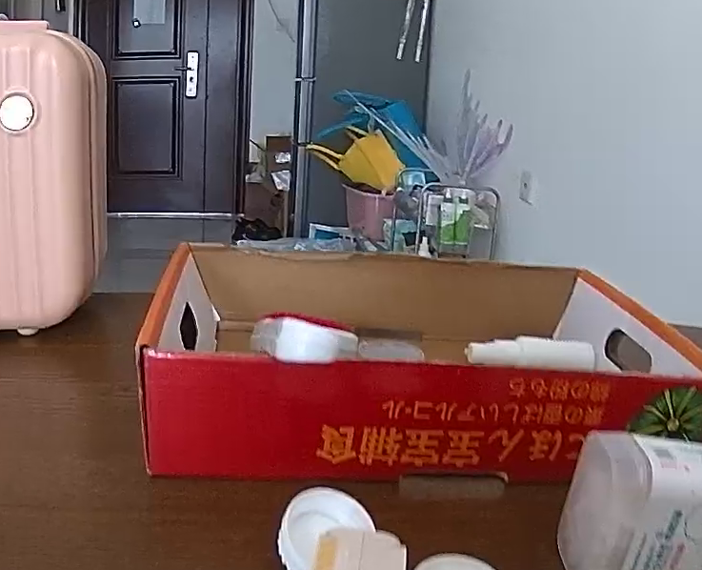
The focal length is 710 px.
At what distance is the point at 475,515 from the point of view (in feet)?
1.107

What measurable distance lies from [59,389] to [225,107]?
4.383 meters

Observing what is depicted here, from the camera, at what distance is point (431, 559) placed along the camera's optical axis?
0.283 meters

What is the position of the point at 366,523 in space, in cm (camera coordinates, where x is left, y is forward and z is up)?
(-0.7, 28.6, -9.9)

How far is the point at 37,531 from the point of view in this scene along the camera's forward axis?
0.286 m

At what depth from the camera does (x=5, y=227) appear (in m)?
0.473

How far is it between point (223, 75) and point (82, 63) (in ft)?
14.004

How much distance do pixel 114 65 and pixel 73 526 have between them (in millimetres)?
4604

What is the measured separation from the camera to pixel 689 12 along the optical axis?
1169mm

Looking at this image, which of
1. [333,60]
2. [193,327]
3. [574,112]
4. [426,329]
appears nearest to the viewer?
[193,327]

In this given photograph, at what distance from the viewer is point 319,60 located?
297.0 cm

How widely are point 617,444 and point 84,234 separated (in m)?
0.393

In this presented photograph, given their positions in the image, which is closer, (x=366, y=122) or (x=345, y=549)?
(x=345, y=549)

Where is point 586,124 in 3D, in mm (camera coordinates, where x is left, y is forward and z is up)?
(-561, 1615, 397)

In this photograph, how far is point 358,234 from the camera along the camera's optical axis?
2.846 m

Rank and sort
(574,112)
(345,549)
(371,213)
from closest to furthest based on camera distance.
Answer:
(345,549) < (574,112) < (371,213)

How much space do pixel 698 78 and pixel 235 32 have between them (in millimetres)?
3776

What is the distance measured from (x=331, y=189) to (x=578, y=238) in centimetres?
157.5

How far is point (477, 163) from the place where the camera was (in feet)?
7.760

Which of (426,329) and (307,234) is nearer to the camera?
(426,329)

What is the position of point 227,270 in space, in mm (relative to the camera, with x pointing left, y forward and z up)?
(94, 541, 12)

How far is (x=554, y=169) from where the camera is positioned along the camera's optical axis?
5.847 feet

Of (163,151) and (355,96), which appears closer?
(355,96)
